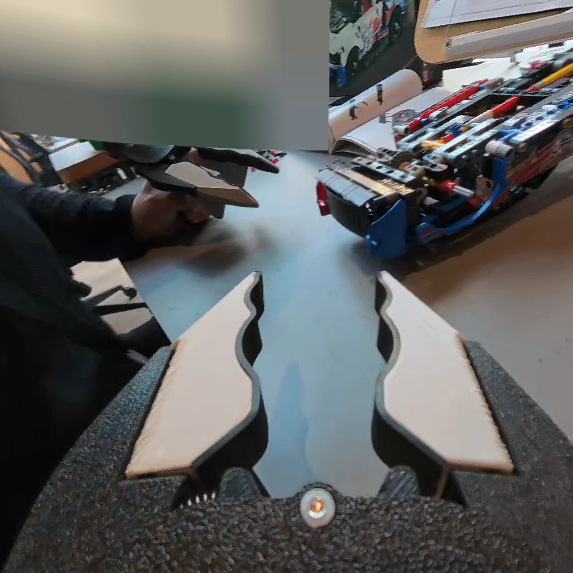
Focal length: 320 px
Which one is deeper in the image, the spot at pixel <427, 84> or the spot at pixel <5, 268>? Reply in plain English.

the spot at pixel <427, 84>

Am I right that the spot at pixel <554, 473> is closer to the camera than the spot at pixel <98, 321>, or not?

yes

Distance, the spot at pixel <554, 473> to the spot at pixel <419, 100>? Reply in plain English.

They're about 56.6 centimetres apart.

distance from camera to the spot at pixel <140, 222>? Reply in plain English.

41.9 centimetres, roughly.

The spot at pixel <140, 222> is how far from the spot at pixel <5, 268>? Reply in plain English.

~22.1 centimetres

